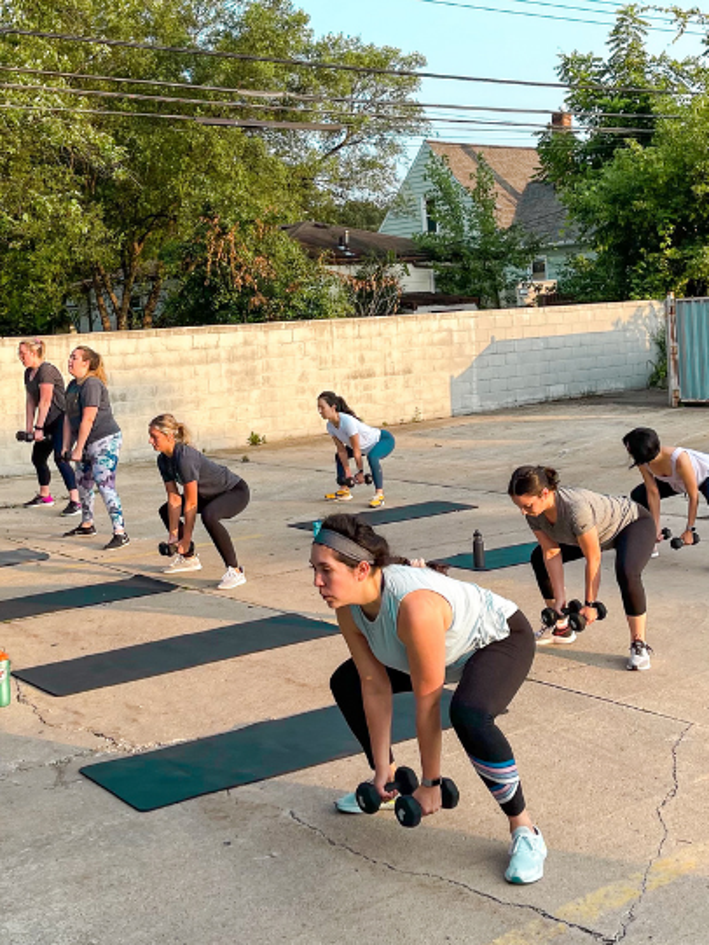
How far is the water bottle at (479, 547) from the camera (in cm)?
944.5
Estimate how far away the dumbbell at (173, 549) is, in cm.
886.7
